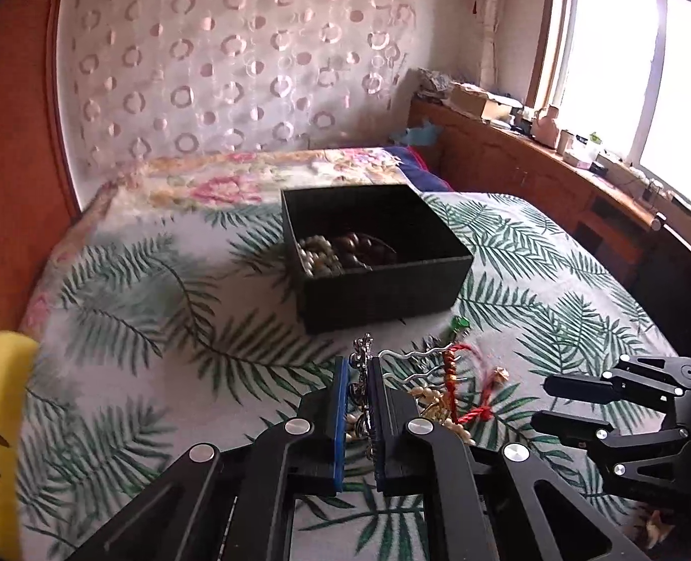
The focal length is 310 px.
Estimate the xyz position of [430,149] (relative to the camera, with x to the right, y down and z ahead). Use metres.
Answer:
(0.532, -0.835, 1.785)

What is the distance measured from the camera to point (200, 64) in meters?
1.37

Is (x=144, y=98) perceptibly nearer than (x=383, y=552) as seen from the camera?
No

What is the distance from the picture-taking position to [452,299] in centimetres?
24.2

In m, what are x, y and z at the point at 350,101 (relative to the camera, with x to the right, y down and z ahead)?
(0.022, -1.218, 1.856)

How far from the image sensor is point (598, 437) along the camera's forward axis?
0.11m

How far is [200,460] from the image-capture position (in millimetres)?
62

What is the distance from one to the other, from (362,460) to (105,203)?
117.3cm

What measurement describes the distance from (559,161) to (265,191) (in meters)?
1.27

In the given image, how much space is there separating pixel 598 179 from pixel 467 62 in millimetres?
1331

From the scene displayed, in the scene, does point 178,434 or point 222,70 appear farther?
point 222,70

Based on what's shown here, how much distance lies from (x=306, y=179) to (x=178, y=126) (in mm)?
1182

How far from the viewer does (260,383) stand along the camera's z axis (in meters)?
0.19

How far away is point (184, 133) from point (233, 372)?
78.74 inches

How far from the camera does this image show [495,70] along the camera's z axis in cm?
158.1

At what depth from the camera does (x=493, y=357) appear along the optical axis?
21.6cm

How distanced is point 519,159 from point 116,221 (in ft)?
5.64

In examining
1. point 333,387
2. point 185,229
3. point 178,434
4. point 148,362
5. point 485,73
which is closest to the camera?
point 333,387

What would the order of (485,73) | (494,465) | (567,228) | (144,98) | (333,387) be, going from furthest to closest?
(485,73), (144,98), (567,228), (333,387), (494,465)

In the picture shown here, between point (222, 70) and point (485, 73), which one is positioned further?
point (485, 73)

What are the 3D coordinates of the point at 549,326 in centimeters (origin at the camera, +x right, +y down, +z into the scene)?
(19.3, 4.3, 24.4)

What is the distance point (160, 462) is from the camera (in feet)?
0.44

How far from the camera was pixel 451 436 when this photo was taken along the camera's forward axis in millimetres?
70
